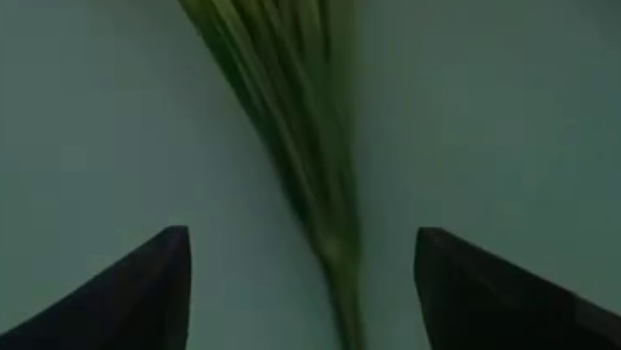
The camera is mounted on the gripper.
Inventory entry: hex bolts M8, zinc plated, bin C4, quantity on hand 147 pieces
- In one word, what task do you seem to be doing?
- Grasping
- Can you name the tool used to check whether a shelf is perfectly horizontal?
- A spirit level
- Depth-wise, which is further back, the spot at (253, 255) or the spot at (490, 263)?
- The spot at (253, 255).
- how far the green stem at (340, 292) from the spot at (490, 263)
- 8.6 centimetres.
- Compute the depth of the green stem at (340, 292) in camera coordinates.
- 17.2 centimetres.
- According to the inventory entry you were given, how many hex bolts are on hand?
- 147 pieces
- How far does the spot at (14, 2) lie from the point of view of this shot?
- 19.0 centimetres.
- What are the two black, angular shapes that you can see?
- Gripper fingers
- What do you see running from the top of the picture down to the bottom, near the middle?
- A green plant stem
